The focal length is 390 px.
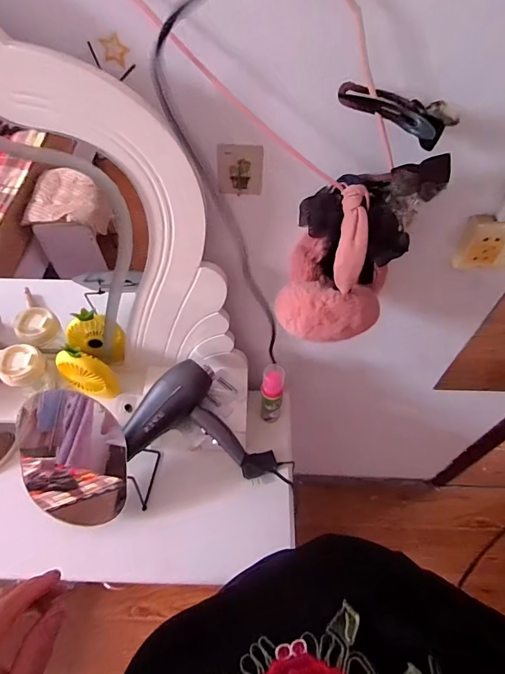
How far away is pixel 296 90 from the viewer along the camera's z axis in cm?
42.7

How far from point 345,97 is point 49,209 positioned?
145.2 cm

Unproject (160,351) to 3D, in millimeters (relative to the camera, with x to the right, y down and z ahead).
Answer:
(-168, 27, 713)

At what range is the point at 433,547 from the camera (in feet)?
4.030

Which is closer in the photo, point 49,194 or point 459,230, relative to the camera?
point 459,230

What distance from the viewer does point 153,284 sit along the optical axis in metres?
0.575

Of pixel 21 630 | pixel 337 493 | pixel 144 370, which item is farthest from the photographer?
pixel 337 493

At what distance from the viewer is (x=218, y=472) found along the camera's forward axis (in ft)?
2.517

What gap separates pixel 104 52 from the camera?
39.8 cm

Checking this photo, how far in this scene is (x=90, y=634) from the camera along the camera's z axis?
1.092 metres

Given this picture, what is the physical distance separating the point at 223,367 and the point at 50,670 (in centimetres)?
98.3

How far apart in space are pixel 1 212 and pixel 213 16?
137.8 cm

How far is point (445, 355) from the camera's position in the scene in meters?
0.757

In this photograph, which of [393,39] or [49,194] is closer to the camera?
[393,39]

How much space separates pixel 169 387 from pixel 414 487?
990 mm

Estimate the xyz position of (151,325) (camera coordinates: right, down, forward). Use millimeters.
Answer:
(-172, -19, 663)

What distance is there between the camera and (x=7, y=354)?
67.2 cm

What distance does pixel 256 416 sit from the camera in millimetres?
812

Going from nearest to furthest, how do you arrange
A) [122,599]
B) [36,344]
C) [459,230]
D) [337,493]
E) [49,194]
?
[459,230]
[36,344]
[122,599]
[337,493]
[49,194]

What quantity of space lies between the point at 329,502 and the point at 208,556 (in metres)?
0.710

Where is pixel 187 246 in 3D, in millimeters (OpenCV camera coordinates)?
(-86, -121, 520)

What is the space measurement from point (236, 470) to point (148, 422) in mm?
223

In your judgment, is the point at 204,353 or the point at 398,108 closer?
the point at 398,108
